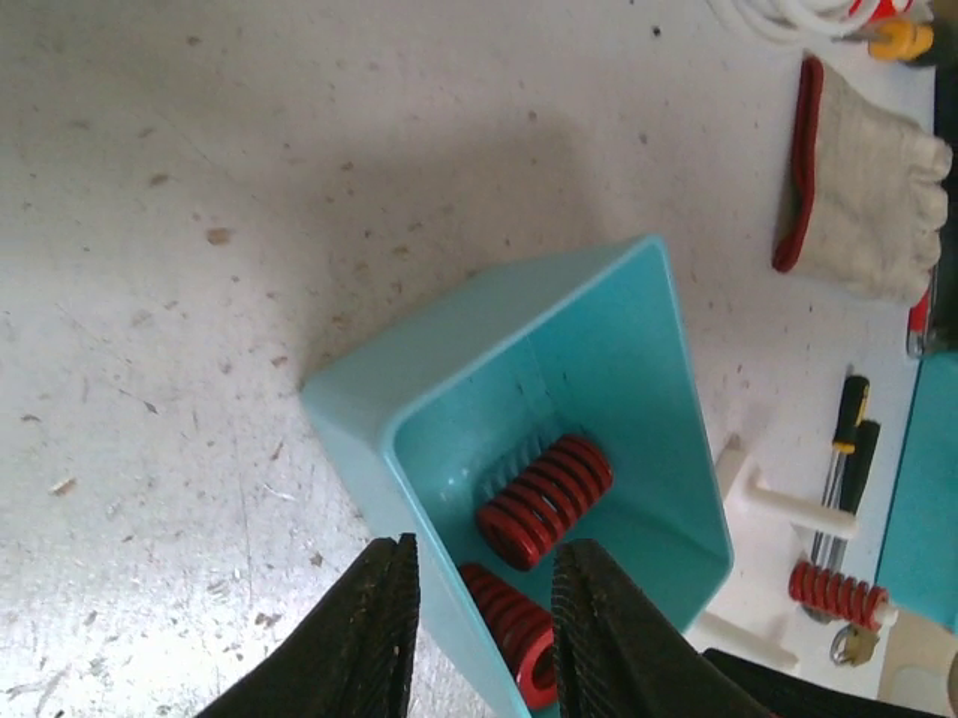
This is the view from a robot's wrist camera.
<question>Let me check the distance from the teal bin at x=547, y=347 to the red spring at x=541, y=504.
a. 6.1 cm
b. 11.1 cm
c. 20.3 cm</question>
<answer>a.</answer>
<question>check: width of the red spring at x=541, y=504 < 1.6 cm?
a. No
b. Yes</question>
<answer>a.</answer>
<question>Estimate depth: the red spring at x=541, y=504.
a. 22.0 cm
b. 75.2 cm
c. 40.6 cm
d. 11.9 cm</question>
<answer>a.</answer>
<question>Can u tell how long the red spring at x=541, y=504 is
a. 2.9 cm
b. 5.7 cm</question>
<answer>b.</answer>
<question>Estimate the camera's range to the teal bin at x=547, y=347.
a. 37.9 cm
b. 23.4 cm</question>
<answer>b.</answer>
